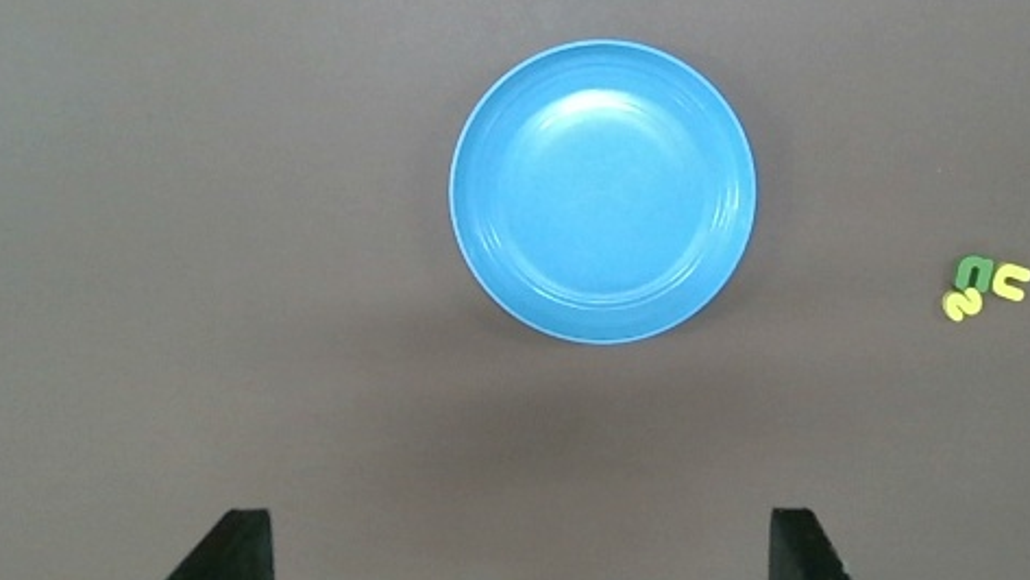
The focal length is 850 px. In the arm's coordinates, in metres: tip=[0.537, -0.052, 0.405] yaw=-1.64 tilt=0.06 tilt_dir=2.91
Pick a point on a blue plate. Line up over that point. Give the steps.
Blue plate: pixel (602, 175)
Where the gripper would land: (568, 212)
Error right in the image ≈ 0.023 m
Error up in the image ≈ 0.025 m
Image right, in the arm's axes = (cos(yaw), sin(yaw)) = (cos(-1.64), sin(-1.64)) = (-0.069, -0.998)
Image up, in the arm's axes = (-sin(yaw), cos(yaw)) = (0.998, -0.069)
Move = error right × image right + error up × image up = 0.023 × (-0.069, -0.998) + 0.025 × (0.998, -0.069) = (0.023, -0.025) m
New position = tip + move = (0.537, -0.052) + (0.023, -0.025) = (0.560, -0.077) m
Distance to move = √(0.023² + (-0.025)²) = 0.034 m
Already lined up (within 0.02 m)? 0.034 ≥ 0.02, so no
